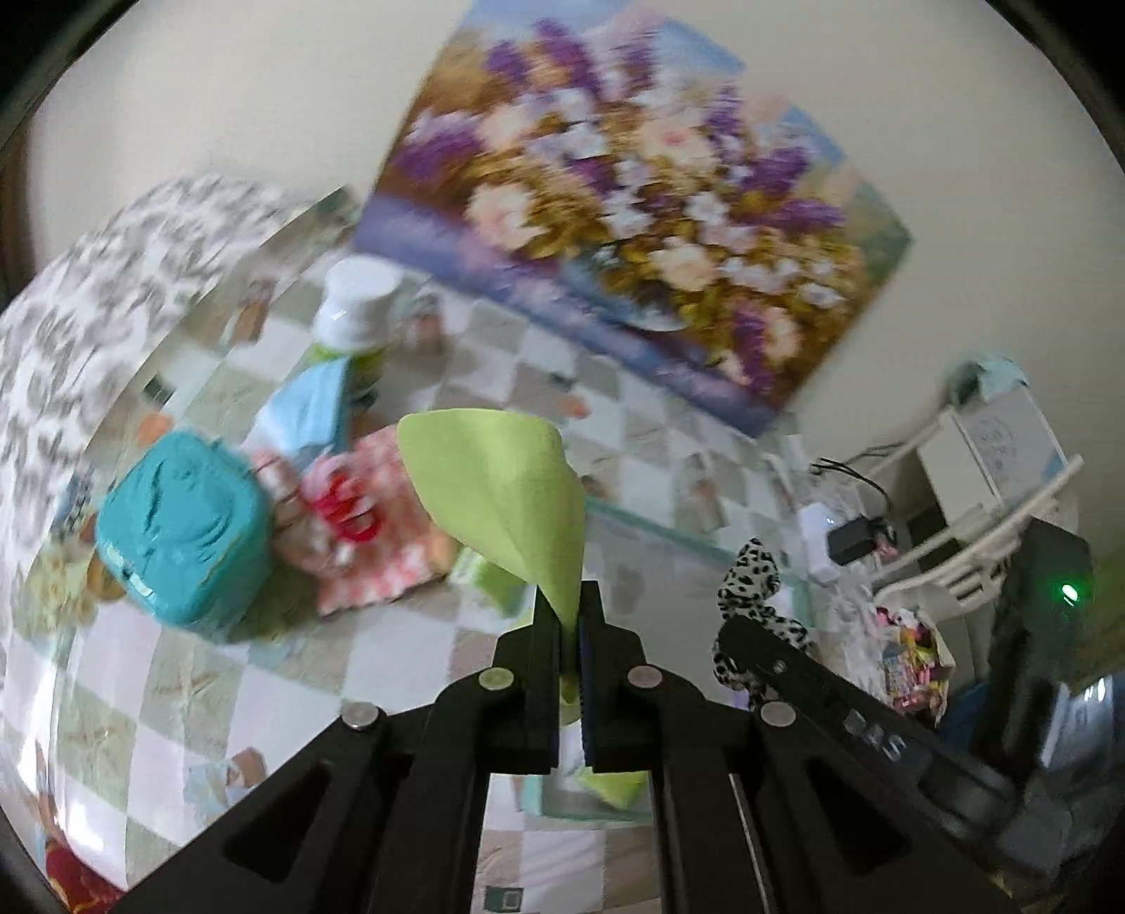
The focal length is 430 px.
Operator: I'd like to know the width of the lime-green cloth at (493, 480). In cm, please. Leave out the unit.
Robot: 5.7
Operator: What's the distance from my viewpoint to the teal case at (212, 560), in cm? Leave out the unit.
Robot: 13.8
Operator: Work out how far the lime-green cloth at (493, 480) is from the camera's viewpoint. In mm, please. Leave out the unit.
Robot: 111
